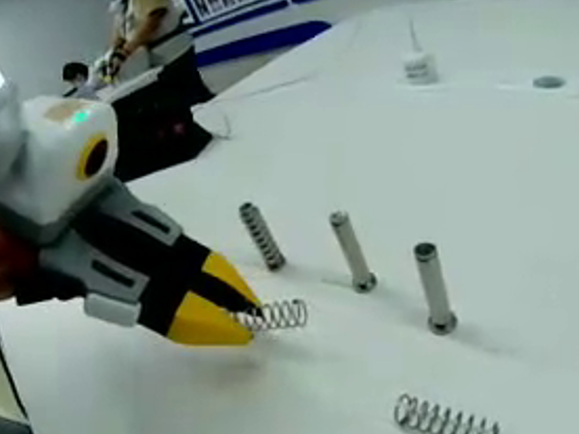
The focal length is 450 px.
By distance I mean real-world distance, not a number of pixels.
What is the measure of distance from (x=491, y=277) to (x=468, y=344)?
0.052 m

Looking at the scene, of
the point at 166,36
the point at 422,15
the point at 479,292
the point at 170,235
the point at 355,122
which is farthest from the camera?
the point at 166,36

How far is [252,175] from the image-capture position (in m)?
0.509

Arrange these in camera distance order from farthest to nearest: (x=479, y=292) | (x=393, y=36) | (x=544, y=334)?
1. (x=393, y=36)
2. (x=479, y=292)
3. (x=544, y=334)

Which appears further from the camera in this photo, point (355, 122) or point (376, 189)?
point (355, 122)

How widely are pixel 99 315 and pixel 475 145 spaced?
33.6 cm

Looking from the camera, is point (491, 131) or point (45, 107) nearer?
point (45, 107)

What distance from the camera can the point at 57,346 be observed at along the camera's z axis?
0.378 metres

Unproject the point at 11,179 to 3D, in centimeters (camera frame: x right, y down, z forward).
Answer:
(-14.1, -2.2, 19.2)

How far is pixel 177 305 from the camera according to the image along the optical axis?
0.233m

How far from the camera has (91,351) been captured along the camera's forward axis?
0.352 meters

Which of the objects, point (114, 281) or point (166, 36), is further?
point (166, 36)

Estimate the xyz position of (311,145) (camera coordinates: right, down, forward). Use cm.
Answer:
(2.5, -8.4, 51.1)

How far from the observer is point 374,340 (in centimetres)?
24.7

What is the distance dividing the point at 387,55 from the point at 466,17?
236 millimetres

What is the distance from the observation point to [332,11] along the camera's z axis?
2.642 m

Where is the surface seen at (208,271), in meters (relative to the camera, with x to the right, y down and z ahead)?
(-0.048, 0.032, 0.257)

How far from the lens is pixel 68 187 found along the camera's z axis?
20.6 cm

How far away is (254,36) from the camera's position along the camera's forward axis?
327.0 cm

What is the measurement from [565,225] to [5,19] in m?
4.873

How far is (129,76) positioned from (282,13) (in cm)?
120.1

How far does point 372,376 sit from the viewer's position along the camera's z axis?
228 millimetres

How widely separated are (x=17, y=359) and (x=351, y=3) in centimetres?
266.9
